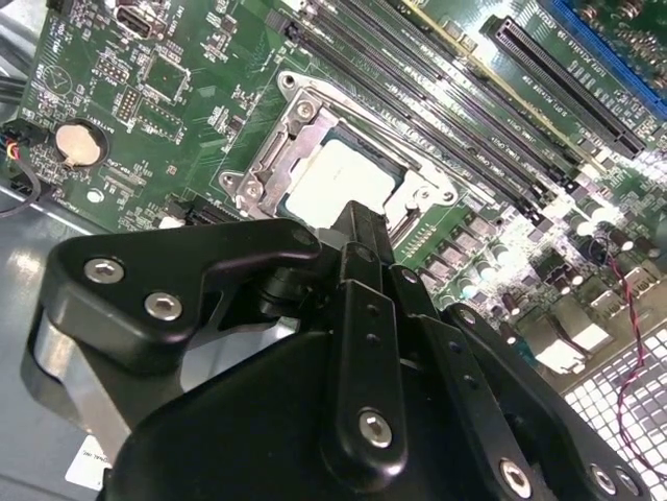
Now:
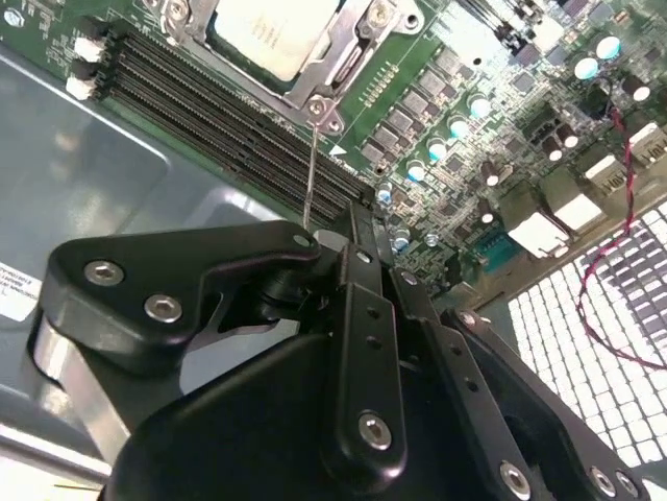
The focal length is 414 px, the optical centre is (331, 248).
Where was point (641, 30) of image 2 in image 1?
[619, 200]
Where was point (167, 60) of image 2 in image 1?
hidden
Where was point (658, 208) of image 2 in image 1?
[656, 335]
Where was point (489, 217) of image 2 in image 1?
[512, 339]
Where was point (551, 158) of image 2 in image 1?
[562, 292]
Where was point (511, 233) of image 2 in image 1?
[537, 356]
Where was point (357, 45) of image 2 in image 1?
[406, 215]
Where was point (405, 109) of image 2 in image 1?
[441, 258]
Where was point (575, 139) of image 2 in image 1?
[581, 278]
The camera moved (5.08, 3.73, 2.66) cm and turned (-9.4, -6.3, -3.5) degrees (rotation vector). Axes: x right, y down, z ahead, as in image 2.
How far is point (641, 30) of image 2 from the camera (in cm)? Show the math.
In image 1: (619, 200)
Lens distortion: small
With the camera's turn undone = (619, 200) rotated by (9.4, 6.3, 3.5) degrees = (708, 143)
Shift in y = 143 - 30 = 113 px
Pixels from centre = 143 - 248 = -105 px
Depth = (focal length · move down - pixels from centre · move ahead) / shift = (414 · 3.73 - (-105) · 2.66) / 113 = (1544.22 - (-279.3)) / 113 = 1823.52 / 113 = 16.1 cm
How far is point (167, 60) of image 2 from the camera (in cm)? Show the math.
In image 1: hidden, so can't triangulate
Estimated depth ≈ 18.8 cm
